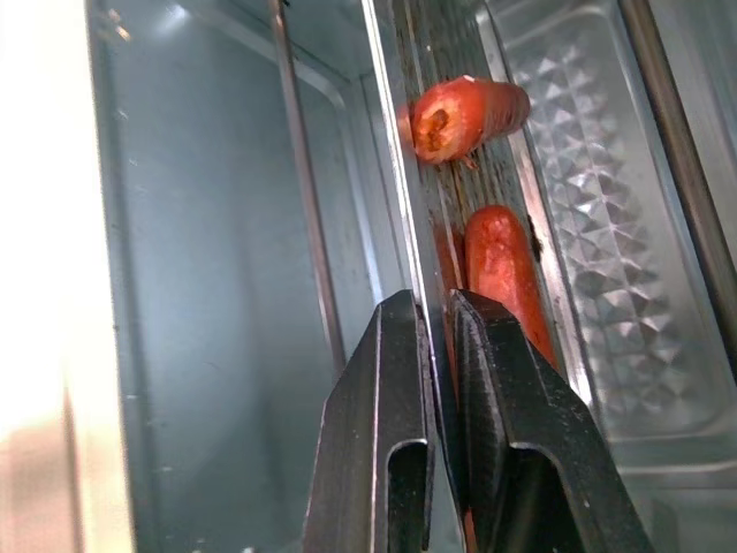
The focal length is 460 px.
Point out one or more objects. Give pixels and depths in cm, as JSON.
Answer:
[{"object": "tray", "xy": [409, 174], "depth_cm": 9.8}]

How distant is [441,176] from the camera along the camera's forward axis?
120mm

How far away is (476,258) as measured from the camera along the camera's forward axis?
0.130 metres

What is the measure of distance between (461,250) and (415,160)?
0.109 ft

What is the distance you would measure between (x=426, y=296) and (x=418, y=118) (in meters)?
0.050

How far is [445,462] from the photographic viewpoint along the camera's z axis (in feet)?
0.236

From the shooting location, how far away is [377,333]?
0.075 metres

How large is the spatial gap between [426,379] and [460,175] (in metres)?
0.084

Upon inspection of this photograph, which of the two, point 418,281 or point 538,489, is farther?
point 418,281

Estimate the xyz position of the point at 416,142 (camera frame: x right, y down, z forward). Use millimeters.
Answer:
(13, -32, 108)

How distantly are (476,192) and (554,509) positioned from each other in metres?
0.111

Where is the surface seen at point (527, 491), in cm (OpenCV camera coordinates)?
(2.1, 2.8, 5.8)

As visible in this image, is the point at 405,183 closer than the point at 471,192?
Yes

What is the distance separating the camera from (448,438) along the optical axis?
0.074 metres

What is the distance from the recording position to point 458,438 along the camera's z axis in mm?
75

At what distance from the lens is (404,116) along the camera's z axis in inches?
4.17

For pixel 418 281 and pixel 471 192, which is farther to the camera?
pixel 471 192

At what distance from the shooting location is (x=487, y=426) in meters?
0.064
